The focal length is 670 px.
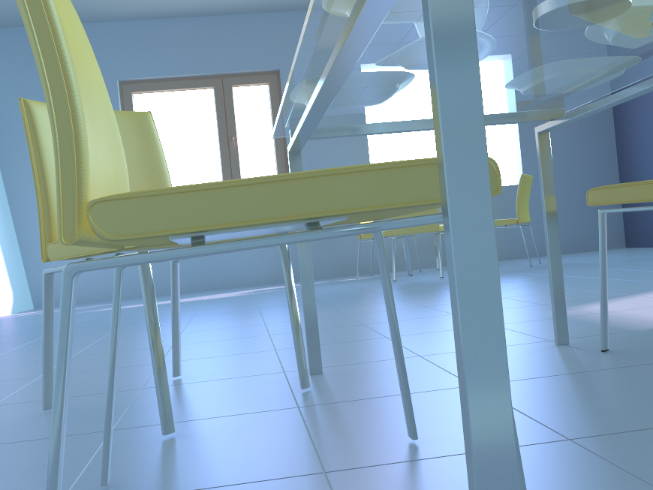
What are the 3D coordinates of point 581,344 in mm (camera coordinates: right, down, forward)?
(634, 249, 1672)

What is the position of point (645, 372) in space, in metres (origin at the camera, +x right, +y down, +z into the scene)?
(0.62, 0.25, 1.31)

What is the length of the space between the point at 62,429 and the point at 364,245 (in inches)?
224

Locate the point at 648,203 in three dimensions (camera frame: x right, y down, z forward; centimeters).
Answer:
(294, -38, 618)

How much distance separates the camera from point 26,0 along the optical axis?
0.59m

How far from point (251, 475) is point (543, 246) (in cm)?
598

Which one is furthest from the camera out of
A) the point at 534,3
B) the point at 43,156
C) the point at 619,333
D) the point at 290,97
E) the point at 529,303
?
the point at 529,303

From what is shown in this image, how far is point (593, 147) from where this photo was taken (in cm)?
655

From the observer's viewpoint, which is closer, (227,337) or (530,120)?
(530,120)

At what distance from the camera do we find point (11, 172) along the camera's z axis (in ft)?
19.1

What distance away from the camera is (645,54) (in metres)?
1.15

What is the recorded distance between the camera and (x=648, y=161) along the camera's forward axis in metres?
6.11

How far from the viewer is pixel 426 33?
0.47m

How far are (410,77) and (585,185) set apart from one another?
5906mm

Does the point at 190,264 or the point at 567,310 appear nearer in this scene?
the point at 567,310

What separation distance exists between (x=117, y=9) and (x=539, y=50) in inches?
212

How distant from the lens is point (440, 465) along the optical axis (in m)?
0.89

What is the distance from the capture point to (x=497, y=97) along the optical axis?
1386 mm

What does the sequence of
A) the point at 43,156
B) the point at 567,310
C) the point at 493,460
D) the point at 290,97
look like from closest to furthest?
the point at 493,460, the point at 290,97, the point at 43,156, the point at 567,310

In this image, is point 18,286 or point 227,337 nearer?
point 227,337

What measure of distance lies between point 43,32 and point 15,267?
18.3 feet

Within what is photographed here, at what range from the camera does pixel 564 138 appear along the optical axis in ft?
21.4

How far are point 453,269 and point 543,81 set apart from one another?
0.94m
